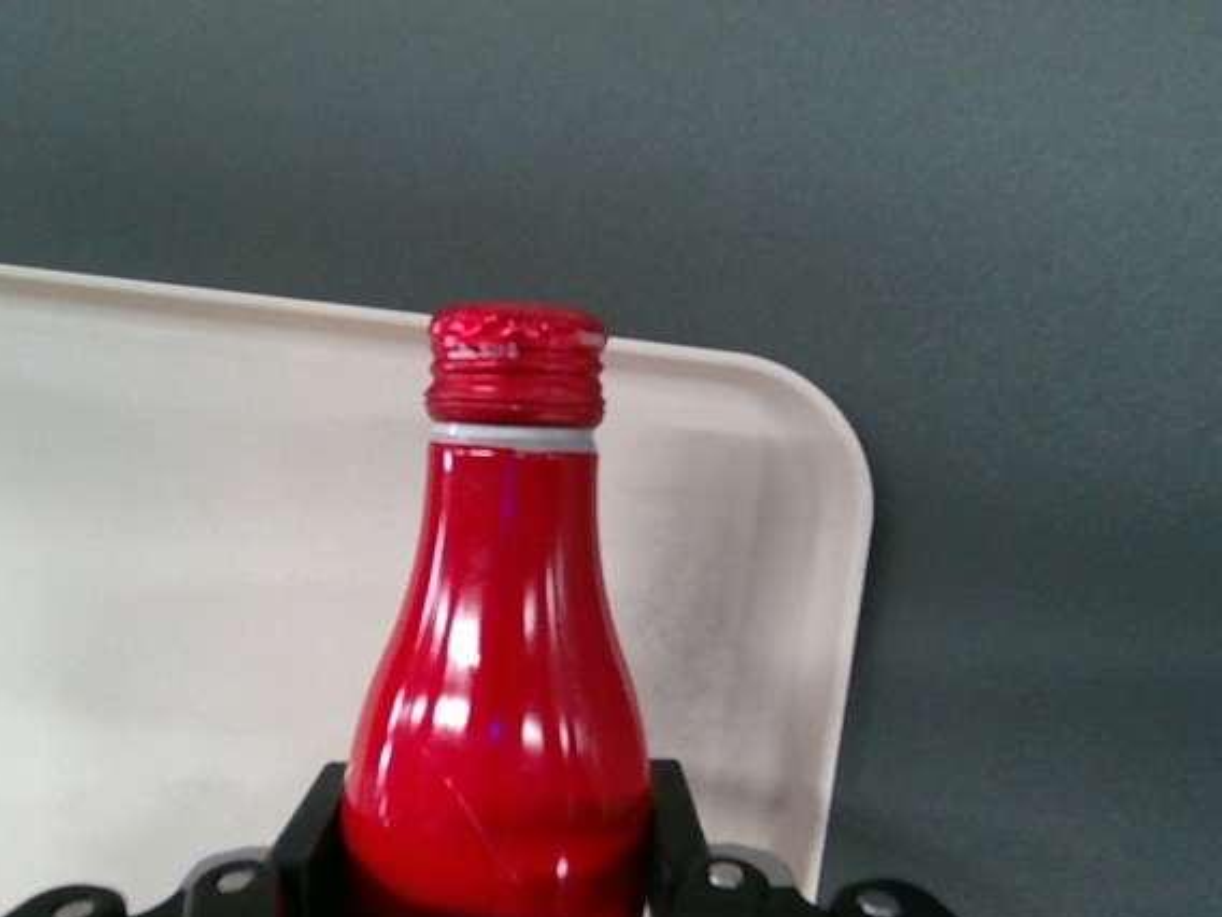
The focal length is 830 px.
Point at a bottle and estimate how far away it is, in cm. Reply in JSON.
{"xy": [498, 795], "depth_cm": 11.3}
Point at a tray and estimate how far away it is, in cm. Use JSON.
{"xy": [134, 496], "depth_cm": 22.2}
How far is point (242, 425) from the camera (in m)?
0.220
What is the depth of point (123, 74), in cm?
22.9
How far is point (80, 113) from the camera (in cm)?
23.0
